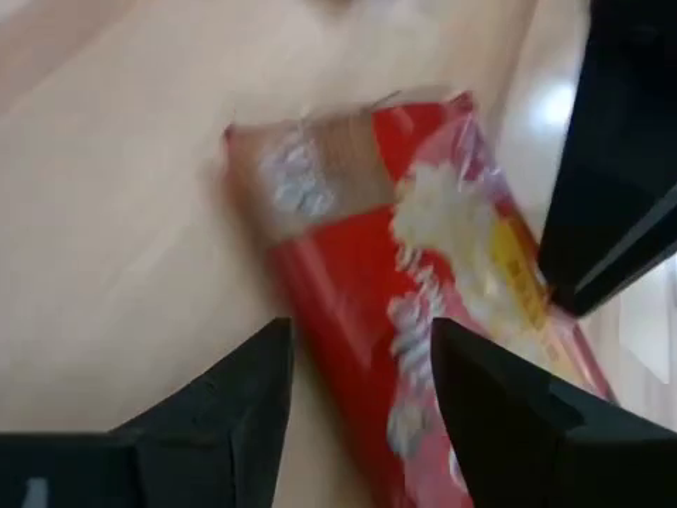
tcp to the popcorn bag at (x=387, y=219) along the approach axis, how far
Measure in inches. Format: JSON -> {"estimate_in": 1.0}
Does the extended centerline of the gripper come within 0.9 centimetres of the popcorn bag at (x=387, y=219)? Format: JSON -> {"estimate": false}
